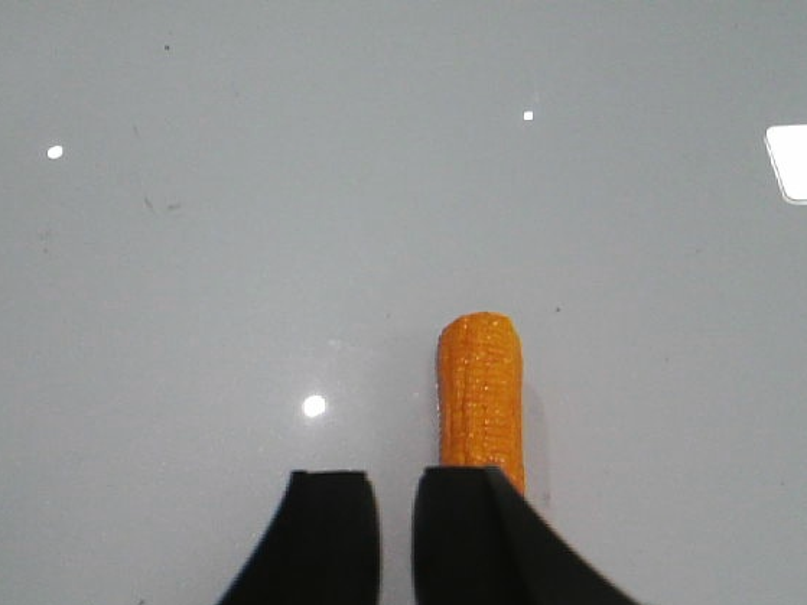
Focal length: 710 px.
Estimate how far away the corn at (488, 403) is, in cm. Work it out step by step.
True size ≈ 4.0 cm
Edges: (438, 404), (522, 403)
Size in pixels = √((522 - 438)² + (404 - 403)²) = 84 px
Distance = focal length · true size / size in pixels = 710 · 4.0 / 84 = 33.8 cm
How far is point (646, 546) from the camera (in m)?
0.328
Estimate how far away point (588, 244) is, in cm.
44.1
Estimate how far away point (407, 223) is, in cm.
47.0
